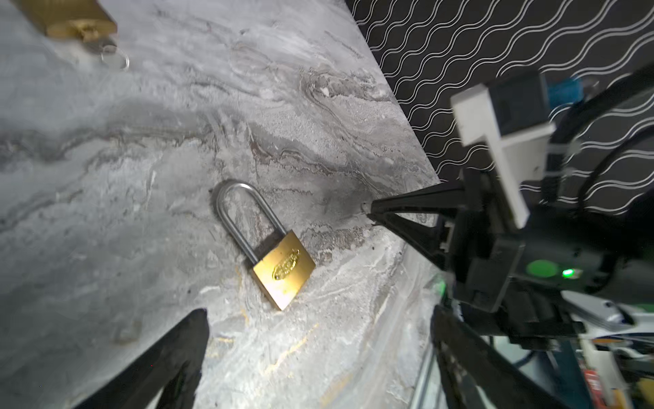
**Question:** If the gripper pulled the shackle sideways toward itself, which way would the shackle slide, left or right, from the camera's view?
**Answer:** right

**Question:** If you scatter-plot the objects' pixel coordinates on matplotlib's default y-up axes without inverting them, which of the brass padlock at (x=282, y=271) or the shackle is plotted lower?
**Answer:** the shackle

